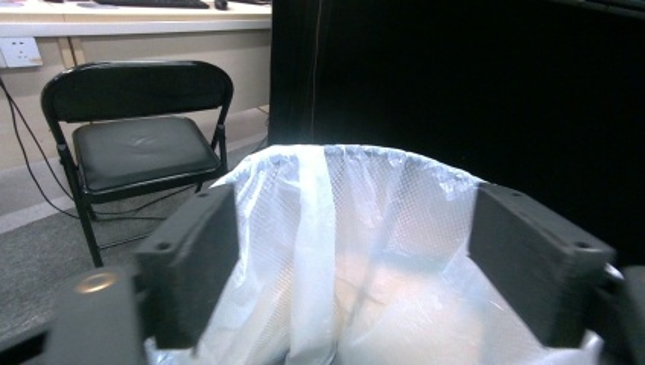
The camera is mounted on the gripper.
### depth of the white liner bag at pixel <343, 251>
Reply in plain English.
The depth of the white liner bag at pixel <343, 251> is 0.27m.

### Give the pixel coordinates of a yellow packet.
The camera can't see the yellow packet from here.

